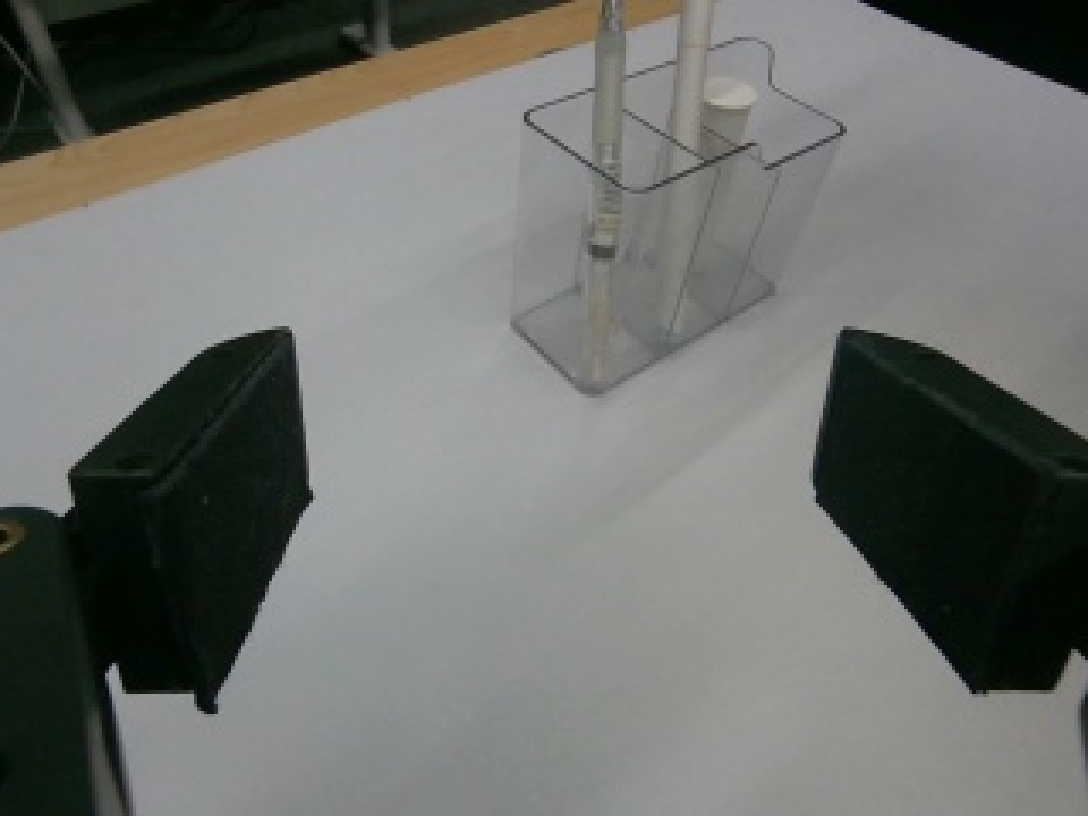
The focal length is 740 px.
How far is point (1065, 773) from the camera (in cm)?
22.3
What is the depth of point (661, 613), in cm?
25.2
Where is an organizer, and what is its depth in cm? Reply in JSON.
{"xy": [606, 311], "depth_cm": 28.0}
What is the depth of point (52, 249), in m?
0.364
